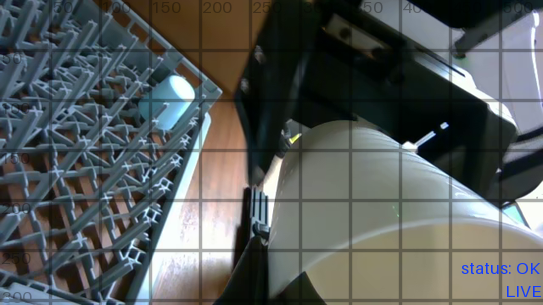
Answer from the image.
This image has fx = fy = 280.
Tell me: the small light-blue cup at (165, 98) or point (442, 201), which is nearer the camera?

From the camera's viewpoint, the closer of the small light-blue cup at (165, 98) and point (442, 201) is point (442, 201).

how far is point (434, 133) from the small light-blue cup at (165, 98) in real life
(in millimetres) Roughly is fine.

In the real scene, the small light-blue cup at (165, 98) and point (434, 133) are separated by 443 millimeters, point to point.

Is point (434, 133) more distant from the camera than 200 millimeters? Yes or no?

No

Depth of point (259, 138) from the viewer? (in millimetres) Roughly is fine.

In camera coordinates, point (259, 138) has a depth of 111 millimeters.

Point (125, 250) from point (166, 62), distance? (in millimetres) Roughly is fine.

Point (166, 62) lies at a distance from point (125, 250) of about 397 millimeters.

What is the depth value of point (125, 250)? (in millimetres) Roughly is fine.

In this image, the depth of point (125, 250) is roughly 365 millimeters.

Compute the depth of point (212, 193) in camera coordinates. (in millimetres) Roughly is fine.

From the viewpoint of this photo, point (212, 193) is 572 millimeters away.

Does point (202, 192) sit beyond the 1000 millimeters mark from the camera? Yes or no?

No

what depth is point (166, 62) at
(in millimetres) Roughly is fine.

The image puts point (166, 62) at a depth of 590 millimeters.

